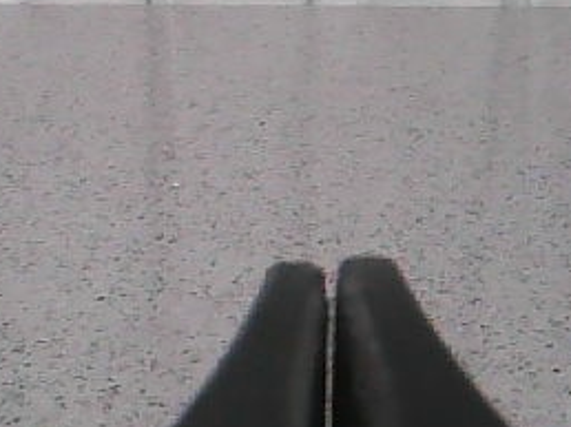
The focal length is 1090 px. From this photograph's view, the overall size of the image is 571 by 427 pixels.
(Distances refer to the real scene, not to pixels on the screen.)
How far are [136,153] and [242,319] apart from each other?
166mm

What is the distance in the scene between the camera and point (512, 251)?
0.44m

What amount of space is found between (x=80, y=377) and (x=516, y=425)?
5.49 inches

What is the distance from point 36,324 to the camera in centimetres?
39.8

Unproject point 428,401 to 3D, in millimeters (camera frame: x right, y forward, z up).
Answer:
(11, 89, -15)

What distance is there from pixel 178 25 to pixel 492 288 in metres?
0.39

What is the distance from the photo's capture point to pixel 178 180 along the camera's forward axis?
19.92 inches

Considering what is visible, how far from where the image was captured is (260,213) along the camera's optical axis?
1.558 ft

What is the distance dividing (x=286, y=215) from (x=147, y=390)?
0.429 feet

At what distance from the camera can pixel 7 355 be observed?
383 mm

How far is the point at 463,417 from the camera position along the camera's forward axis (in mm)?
86

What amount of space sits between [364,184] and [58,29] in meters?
0.32

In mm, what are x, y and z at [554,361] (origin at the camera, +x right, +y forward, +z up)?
(89, 370, -49)

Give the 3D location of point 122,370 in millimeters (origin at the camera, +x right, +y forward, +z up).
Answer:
(-53, 371, -50)

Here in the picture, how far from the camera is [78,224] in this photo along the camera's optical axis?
468 millimetres

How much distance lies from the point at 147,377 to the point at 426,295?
10.7 centimetres

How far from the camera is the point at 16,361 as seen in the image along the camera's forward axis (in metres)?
0.38

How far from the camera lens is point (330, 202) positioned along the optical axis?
1.583 feet
